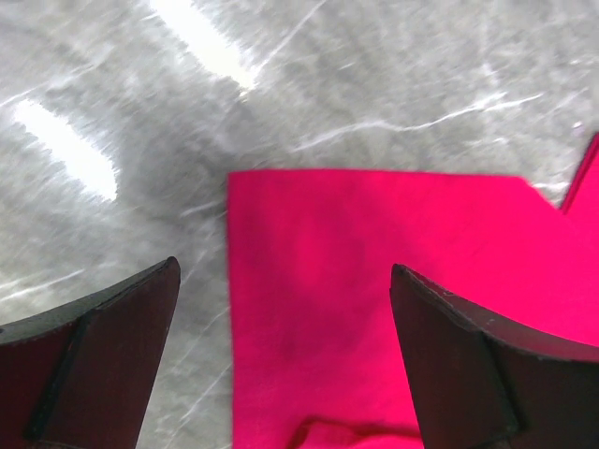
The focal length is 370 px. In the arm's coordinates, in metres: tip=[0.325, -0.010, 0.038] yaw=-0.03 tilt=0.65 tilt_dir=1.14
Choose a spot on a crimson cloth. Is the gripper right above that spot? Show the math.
Crimson cloth: at (319, 236)
Spot straight below the gripper: (270, 248)
Error right in the image ~ 0.024 m
Error up in the image ~ 0.005 m
Image right, in the arm's axes = (cos(yaw), sin(yaw)) = (cos(-0.03), sin(-0.03)) = (1.000, -0.030)
Image up, in the arm's axes = (-sin(yaw), cos(yaw)) = (0.030, 1.000)
Move = error right * image right + error up * image up = 0.024 * (1.000, -0.030) + 0.005 * (0.030, 1.000) = (0.024, 0.004) m
New position = tip + move = (0.325, -0.010) + (0.024, 0.004) = (0.349, -0.006) m
Distance to move = sqrt(0.024**2 + 0.004**2) = 0.024 m
Lined up (within 0.02 m)? 0.024 >= 0.02, so no
